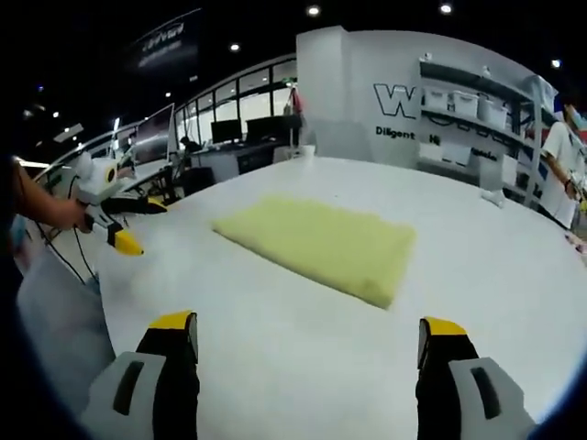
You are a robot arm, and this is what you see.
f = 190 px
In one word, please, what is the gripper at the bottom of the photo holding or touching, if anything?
Nothing
What's the depth to the garment seen at column 323, row 244?
Around 32.1 centimetres.
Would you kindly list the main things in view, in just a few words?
Cloth, white table, grippers, monitors, shelves, bins, people
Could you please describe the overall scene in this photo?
A folded yellow-green cloth lies on a large white table, with two gripper fingers with yellow tips at the bottom of the view. On the left, a person's hand is on another device with yellow-tipped jaws. Behind the table are monitors, a shelf with white bins, a wall with lettering and a person on the right.
